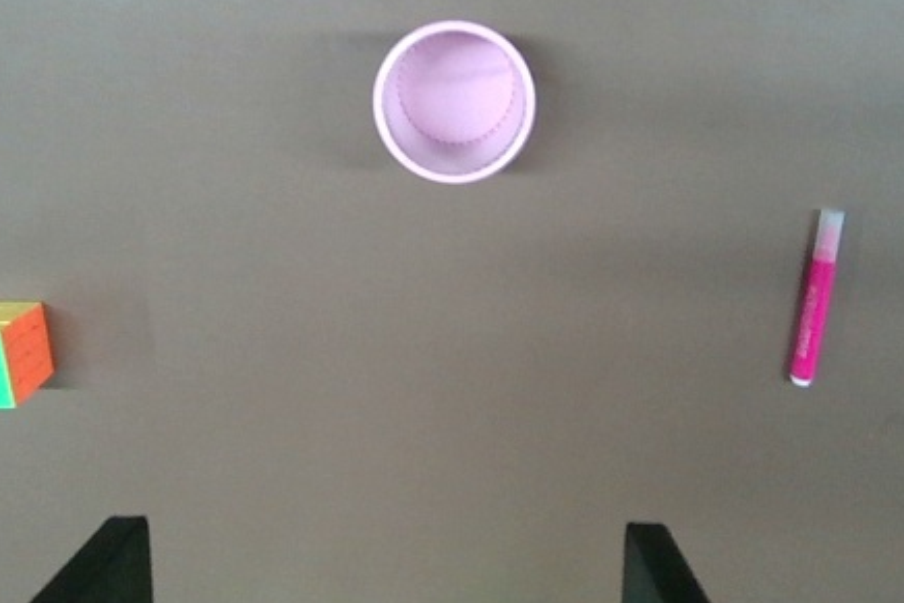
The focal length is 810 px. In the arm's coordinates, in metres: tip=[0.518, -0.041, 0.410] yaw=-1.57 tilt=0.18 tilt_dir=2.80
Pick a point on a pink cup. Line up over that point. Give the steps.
Pink cup: at (457, 98)
Spot straight below the gripper: (457, 208)
Offset right in the image ≈ 0.001 m
Offset up in the image ≈ 0.076 m
Image right, in the arm's axes = (cos(yaw), sin(yaw)) = (cos(-1.57), sin(-1.57)) = (0.001, -1.000)
Image up, in the arm's axes = (-sin(yaw), cos(yaw)) = (1.000, 0.001)
Move = offset right × image right + offset up × image up = 0.001 × (0.001, -1.000) + 0.076 × (1.000, 0.001) = (0.076, -0.001) m
New position = tip + move = (0.518, -0.041) + (0.076, -0.001) = (0.594, -0.042) m
Distance to move = √(0.076² + (-0.001)²) = 0.076 m
Lined up already (within 0.02 m)? 0.076 ≥ 0.02, so no
